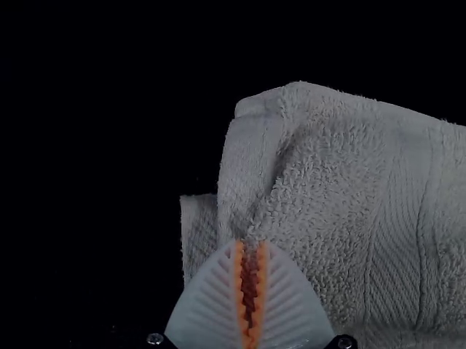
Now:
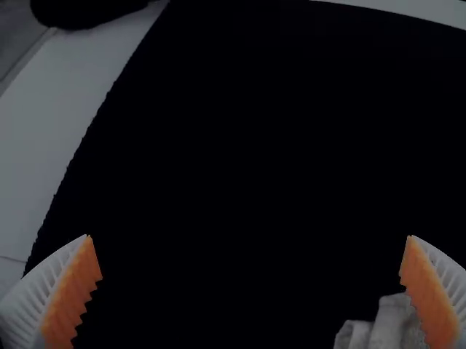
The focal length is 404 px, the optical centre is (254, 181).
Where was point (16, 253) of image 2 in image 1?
out of view
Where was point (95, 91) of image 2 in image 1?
out of view
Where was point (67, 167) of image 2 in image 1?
out of view
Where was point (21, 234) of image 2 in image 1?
out of view
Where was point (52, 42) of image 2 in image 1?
out of view
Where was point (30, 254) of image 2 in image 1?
out of view
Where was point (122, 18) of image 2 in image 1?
out of view
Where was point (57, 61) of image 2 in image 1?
out of view
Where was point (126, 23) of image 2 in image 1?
out of view
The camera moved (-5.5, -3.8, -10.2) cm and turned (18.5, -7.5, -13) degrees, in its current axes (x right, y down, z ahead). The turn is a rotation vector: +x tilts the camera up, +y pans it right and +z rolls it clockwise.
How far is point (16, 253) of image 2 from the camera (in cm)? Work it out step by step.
Match in image 1: out of view, so can't triangulate
Depth ≈ 29.8 cm
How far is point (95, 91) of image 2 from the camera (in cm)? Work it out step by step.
Match in image 1: out of view, so can't triangulate
Depth ≈ 45.6 cm
